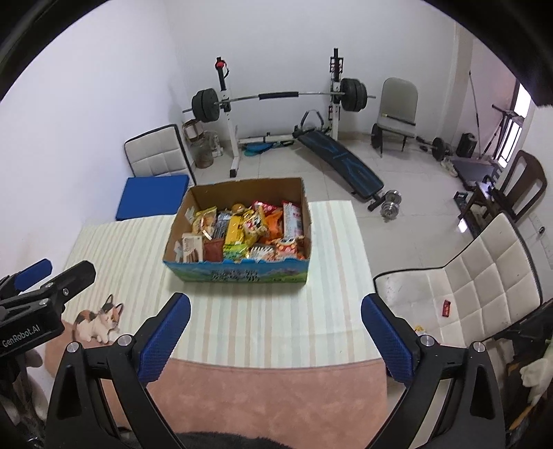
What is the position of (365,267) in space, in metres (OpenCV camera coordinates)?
(0.229, 0.083, 0.503)

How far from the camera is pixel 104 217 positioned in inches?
34.87

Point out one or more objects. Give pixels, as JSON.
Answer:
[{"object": "white padded chair", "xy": [460, 287]}]

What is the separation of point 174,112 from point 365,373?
2153 millimetres

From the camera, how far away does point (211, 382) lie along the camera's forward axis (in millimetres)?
371

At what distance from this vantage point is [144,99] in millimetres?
1102

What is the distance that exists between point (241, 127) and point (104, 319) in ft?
6.90

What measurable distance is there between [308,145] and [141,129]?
4.563 feet

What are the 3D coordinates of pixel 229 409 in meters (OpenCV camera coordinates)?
(-0.096, 0.372, 0.332)

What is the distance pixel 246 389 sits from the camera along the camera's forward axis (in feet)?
1.19

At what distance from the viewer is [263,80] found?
1623 mm

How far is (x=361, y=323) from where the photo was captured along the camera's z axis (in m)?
0.42

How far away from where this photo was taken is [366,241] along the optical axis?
1.37 metres

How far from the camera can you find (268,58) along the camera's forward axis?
1441 millimetres

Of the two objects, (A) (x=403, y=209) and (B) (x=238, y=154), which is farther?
(B) (x=238, y=154)

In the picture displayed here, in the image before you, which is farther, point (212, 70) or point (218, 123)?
point (218, 123)

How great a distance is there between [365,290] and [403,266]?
1.00 meters
